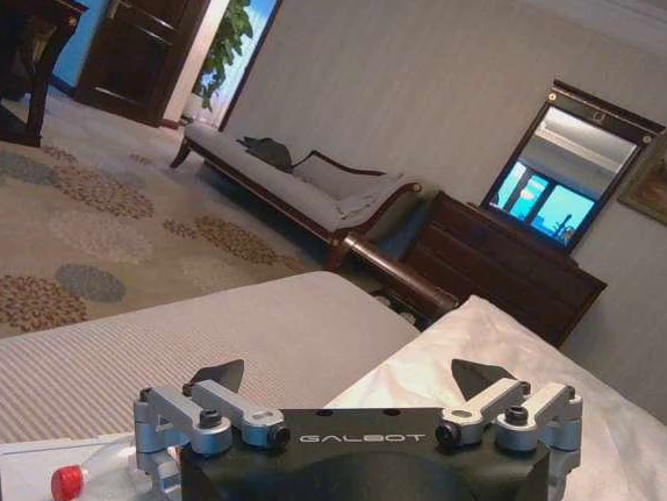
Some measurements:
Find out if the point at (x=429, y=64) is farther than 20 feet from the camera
no

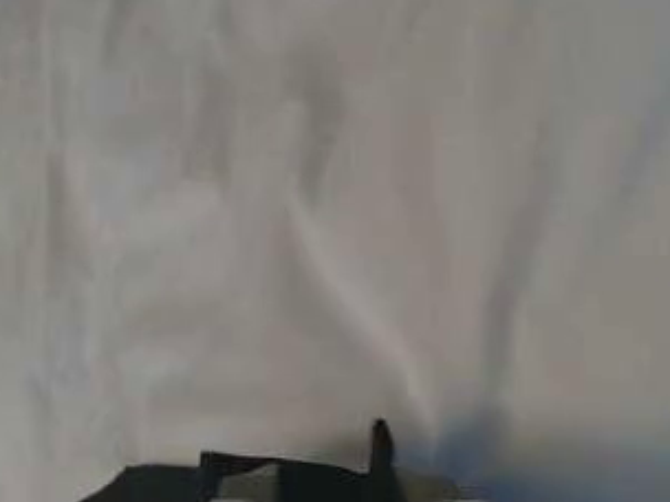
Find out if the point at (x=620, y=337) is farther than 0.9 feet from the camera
no

